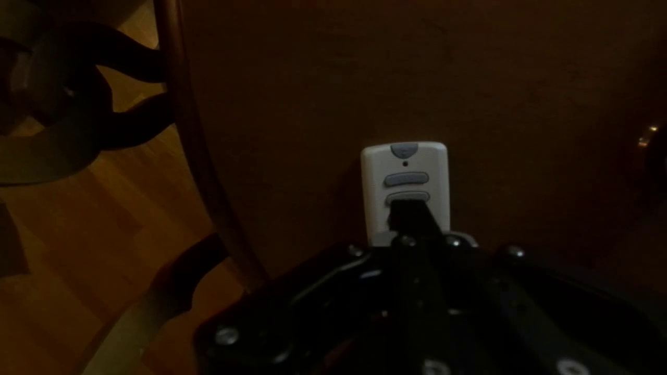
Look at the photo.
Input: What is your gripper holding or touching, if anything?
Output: My gripper is over the lower end of the small remote and seems to be touching it, though I can't tell whether it has a grip on it.
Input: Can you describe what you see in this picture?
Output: In a dimly lit room, I see a small remote on a dark wooden table with a curved edge, my black gripper reaching over it, and part of a chair and a wood floor off to the left.
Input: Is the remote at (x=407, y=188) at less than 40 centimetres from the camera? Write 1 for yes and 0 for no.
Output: 1
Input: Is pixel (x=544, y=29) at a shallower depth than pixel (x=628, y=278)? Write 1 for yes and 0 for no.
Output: 1
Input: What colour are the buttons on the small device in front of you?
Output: The buttons are grey.
